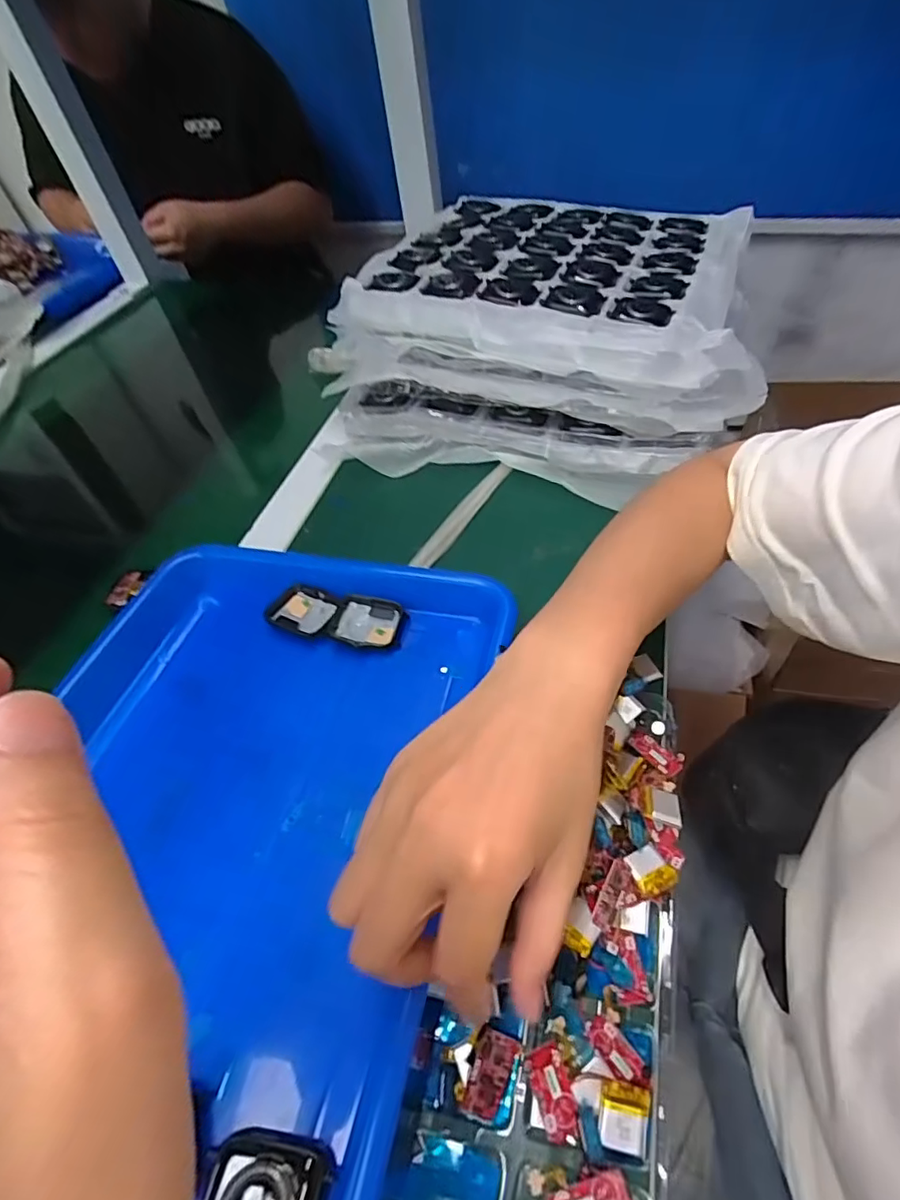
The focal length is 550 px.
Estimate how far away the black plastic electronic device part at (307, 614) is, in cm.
36.3
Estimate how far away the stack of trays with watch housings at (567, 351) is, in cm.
49.7
